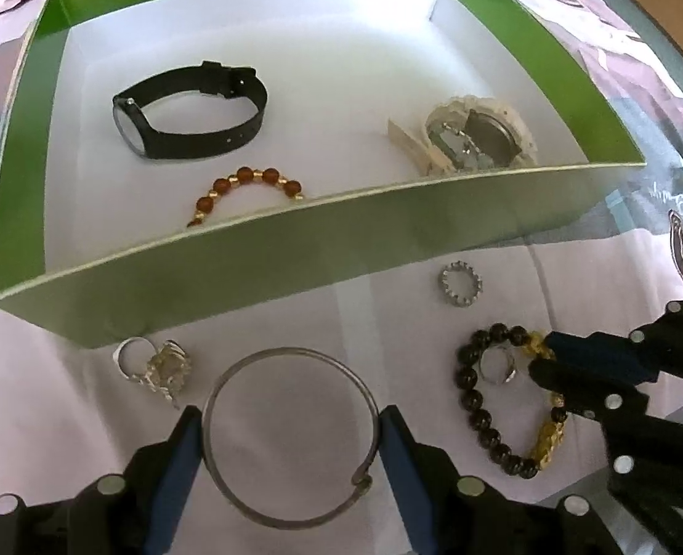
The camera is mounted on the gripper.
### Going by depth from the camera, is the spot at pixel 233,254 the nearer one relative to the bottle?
Not in the image.

### What's the z-distance of the spot at pixel 95,251 from the camera? Answer in m. Just the number.
0.148

### distance camera the spot at pixel 27,340
Answer in m. Just the number.
0.127

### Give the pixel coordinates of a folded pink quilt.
No folded pink quilt visible.

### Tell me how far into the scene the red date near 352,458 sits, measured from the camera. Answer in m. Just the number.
Not visible.

### Find the distance between the black watch and the camera. Answer in m. Just the number.
0.186

